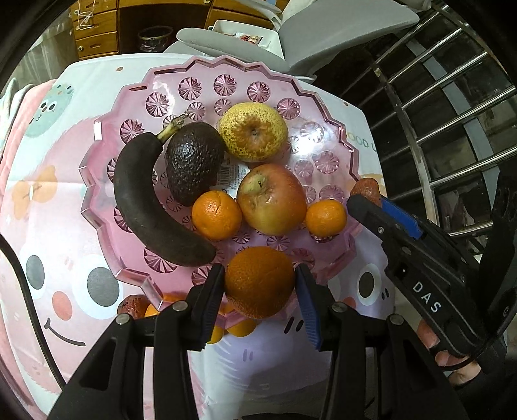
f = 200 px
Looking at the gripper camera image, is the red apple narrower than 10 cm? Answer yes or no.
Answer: Yes.
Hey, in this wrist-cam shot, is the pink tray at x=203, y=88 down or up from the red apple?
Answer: Up.
